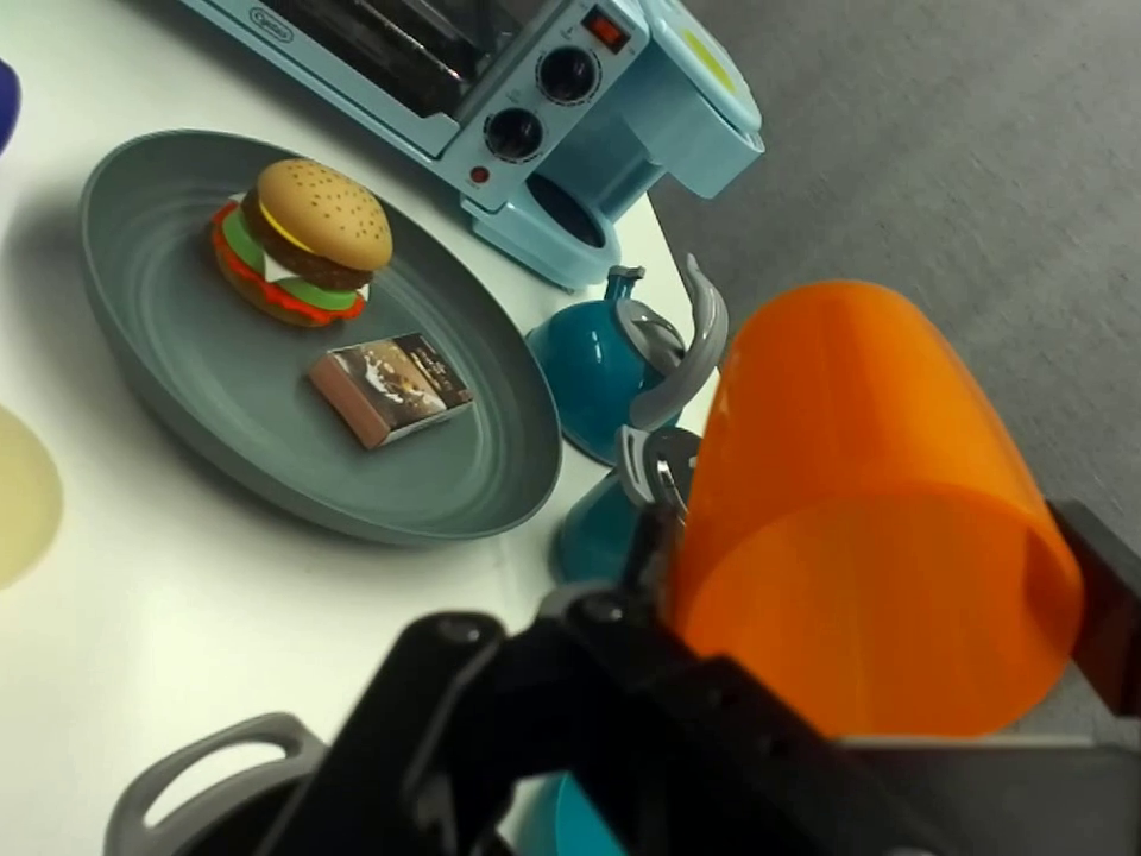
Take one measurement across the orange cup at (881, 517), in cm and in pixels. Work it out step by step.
True size ≈ 6.9 cm
Edge pixels: (696, 470), (1079, 569)
Apparent size = √((1079 - 696)² + (569 - 470)²) = 396 px
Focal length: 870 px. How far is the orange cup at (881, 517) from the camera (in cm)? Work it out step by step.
Distance from the camera = focal length · true size / apparent size = 870 · 6.9 / 396 = 15.2 cm
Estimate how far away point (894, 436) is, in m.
0.149
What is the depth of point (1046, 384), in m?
1.099
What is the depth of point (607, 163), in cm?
73.2
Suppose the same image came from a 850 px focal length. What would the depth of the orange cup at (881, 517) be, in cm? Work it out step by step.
Distance from the camera = focal length · true size / apparent size = 850 · 6.9 / 396 = 14.8 cm
